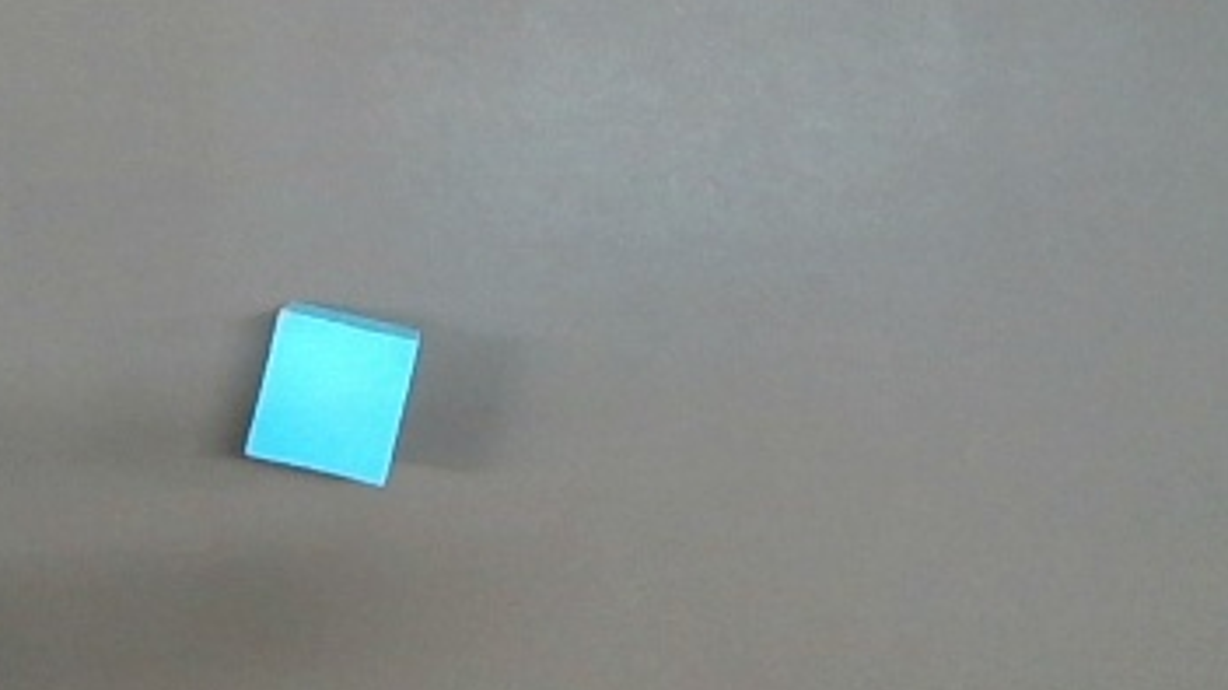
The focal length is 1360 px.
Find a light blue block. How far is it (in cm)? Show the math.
Pixel: (334, 383)
Edges: (316, 469), (352, 316)
Apparent span = sqrt((352 - 316)^2 + (469 - 316)^2) = 157 px
True span ≈ 6.4 cm
Distance = focal length * true span / apparent span = 1360 * 6.4 / 157 = 55.4 cm
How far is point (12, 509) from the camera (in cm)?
60.2
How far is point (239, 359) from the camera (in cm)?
60.3
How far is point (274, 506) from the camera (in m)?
0.605
